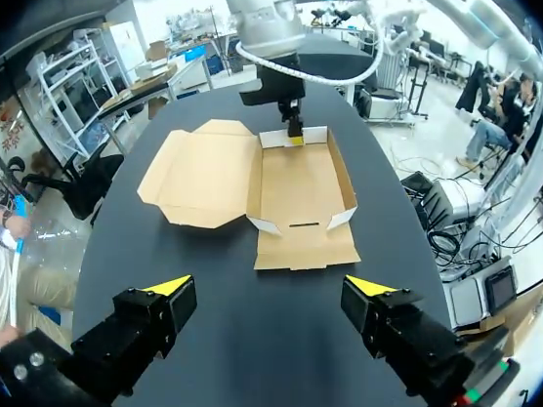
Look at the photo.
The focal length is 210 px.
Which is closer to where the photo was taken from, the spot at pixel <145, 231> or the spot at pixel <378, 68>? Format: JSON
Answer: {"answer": "spot at pixel <145, 231>"}
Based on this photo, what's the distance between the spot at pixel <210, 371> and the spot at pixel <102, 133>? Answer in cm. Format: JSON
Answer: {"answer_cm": 321.9}
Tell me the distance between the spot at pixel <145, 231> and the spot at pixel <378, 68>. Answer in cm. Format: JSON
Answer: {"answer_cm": 211.5}
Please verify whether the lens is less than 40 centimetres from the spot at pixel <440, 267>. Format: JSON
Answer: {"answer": false}
